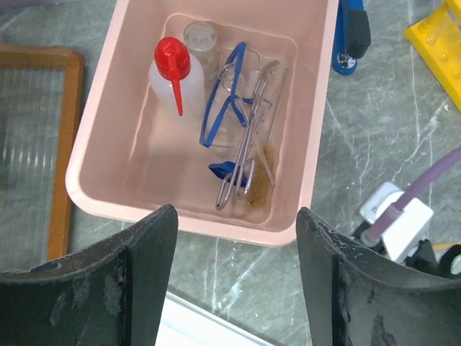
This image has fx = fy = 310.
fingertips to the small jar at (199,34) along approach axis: 27.2 cm
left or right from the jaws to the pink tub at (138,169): left
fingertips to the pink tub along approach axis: 17.3 cm
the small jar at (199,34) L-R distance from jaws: 5.4 cm to the left
